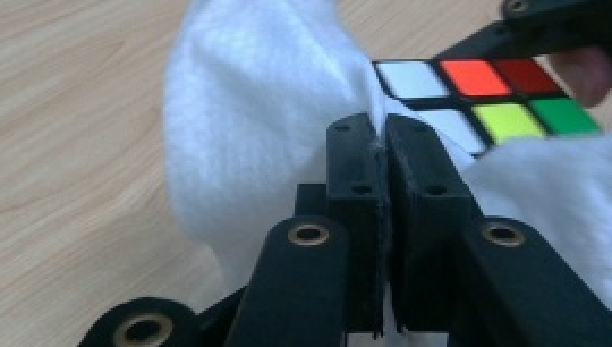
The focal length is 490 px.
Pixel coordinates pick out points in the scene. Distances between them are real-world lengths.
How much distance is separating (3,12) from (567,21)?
1.074ft

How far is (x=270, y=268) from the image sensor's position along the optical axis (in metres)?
0.065

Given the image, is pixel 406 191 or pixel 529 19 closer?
pixel 406 191

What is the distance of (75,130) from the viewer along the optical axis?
25.3 cm

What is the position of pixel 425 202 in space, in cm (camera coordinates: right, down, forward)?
(1.8, 0.4, 7.3)

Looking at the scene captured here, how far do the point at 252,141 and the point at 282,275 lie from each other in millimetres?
52

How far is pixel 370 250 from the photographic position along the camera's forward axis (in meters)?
0.078

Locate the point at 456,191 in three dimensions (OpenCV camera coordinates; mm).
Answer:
(23, 3, 74)

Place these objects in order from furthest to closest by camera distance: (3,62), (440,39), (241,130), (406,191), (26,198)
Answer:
1. (440,39)
2. (3,62)
3. (26,198)
4. (241,130)
5. (406,191)

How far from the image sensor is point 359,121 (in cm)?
10.1

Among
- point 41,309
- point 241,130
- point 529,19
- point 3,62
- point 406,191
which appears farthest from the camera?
point 3,62

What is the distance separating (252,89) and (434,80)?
0.048m

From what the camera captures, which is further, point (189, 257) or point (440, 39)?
point (440, 39)

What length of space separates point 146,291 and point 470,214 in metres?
0.161

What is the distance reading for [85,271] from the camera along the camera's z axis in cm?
20.5

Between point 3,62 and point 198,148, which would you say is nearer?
point 198,148

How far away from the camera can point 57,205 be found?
0.738 feet

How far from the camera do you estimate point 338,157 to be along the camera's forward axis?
0.087 metres

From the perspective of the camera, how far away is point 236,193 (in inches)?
4.64

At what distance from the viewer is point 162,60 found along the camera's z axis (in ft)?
0.961

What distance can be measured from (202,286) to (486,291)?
15.9 centimetres

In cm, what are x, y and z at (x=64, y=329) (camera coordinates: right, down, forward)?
(-9.0, 5.8, 19.1)
